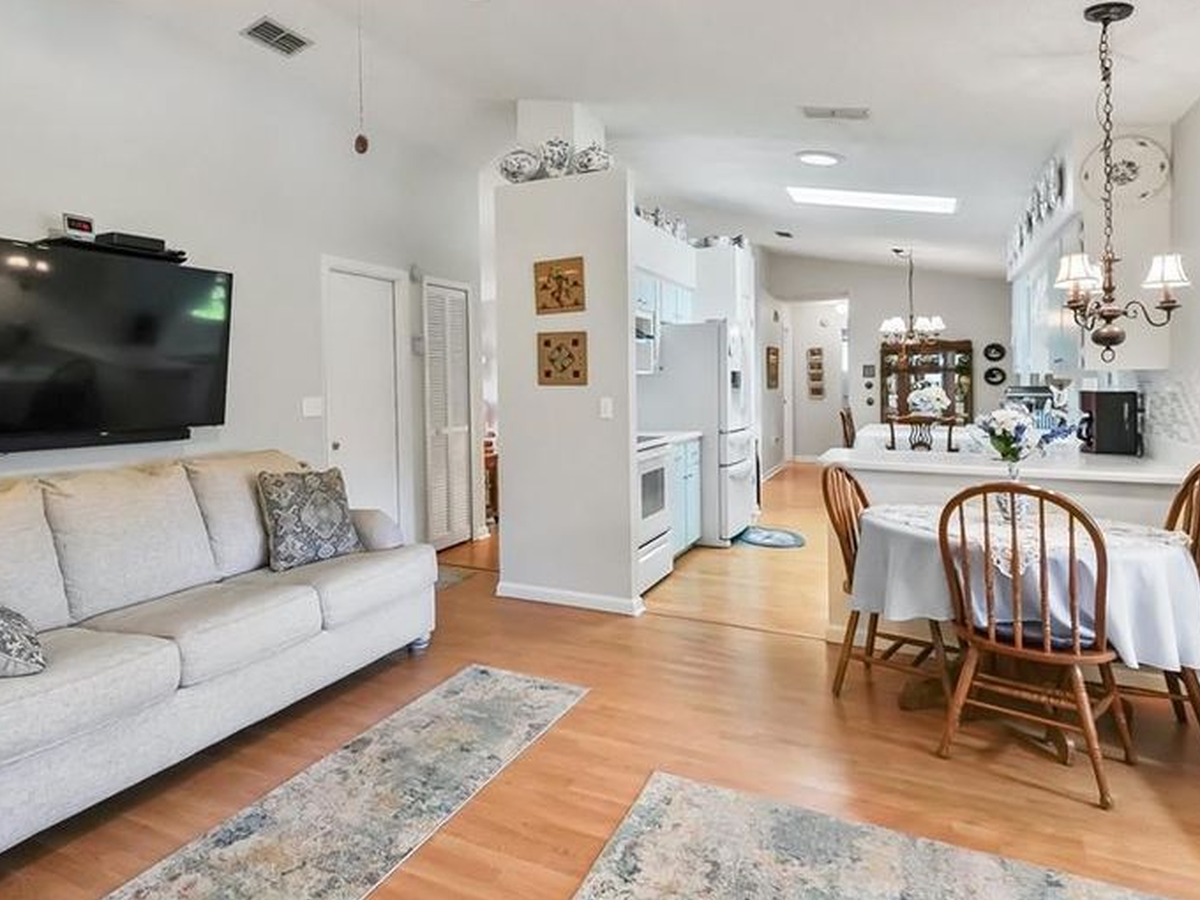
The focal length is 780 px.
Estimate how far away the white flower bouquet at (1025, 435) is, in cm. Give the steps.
Endpoints: (996, 456), (1063, 415)
Physical size: about 30.4 cm
Size in pixels = sqrt((1063 - 996)^2 + (456 - 415)^2) = 79 px
Distance = focal length * physical size / size in pixels = 780 * 30.4 / 79 = 300.2 cm
